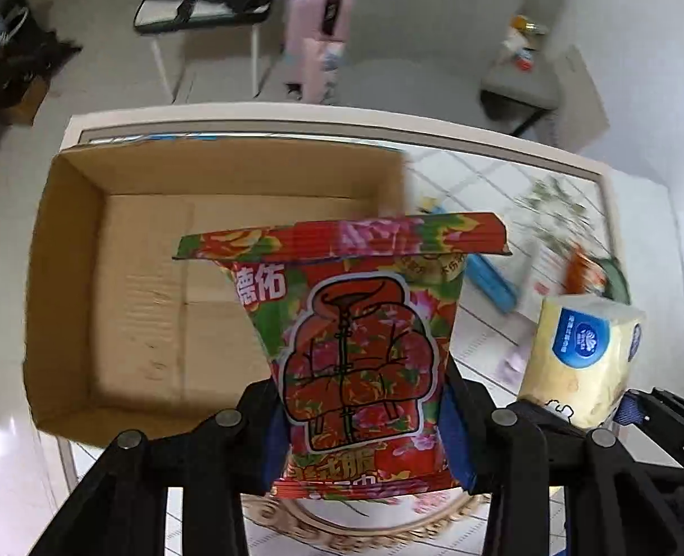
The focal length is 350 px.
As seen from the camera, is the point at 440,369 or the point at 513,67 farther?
the point at 513,67

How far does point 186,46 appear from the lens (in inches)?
43.38

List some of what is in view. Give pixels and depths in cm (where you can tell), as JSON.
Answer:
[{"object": "open cardboard box", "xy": [62, 272]}, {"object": "red flowery pack", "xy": [356, 345], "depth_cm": 9.3}]

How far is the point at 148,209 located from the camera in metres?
0.329

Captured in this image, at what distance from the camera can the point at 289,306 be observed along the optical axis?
0.088m

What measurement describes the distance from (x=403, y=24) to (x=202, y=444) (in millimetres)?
845

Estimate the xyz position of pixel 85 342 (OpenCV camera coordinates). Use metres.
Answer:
(-0.278, 0.073, 0.292)

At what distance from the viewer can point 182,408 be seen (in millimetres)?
305

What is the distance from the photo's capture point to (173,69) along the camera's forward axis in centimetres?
107.9

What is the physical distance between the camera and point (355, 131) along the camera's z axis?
0.388m

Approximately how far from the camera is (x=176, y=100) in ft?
3.493

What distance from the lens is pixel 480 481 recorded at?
66 mm

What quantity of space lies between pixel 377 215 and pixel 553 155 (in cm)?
32.7

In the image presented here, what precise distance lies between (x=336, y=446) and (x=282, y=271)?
0.059m

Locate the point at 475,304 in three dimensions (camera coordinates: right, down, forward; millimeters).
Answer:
(156, 33, 381)

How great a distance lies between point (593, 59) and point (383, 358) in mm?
1193

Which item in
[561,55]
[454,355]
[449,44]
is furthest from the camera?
[561,55]
